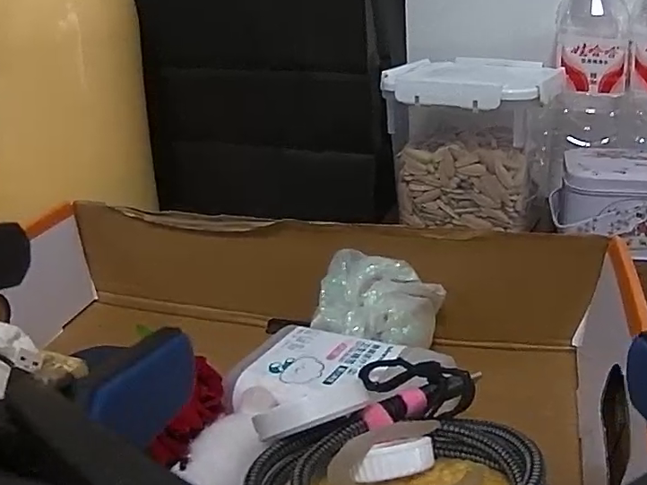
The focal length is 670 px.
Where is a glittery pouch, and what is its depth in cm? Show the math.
Location: (376, 289)
Endpoints: (319, 285), (437, 312)
Span in pixels = √((437 - 319)² + (312 - 285)²) = 121 px
True span ≈ 6.0 cm
Distance from the camera = focal length × true span / span in pixels = 670 × 6.0 / 121 = 33.2 cm
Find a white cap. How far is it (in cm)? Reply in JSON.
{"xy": [394, 461], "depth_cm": 18.6}
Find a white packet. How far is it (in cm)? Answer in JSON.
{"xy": [323, 360], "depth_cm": 27.6}
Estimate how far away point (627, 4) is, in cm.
54.1
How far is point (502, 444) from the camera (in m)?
0.20
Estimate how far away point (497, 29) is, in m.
0.58
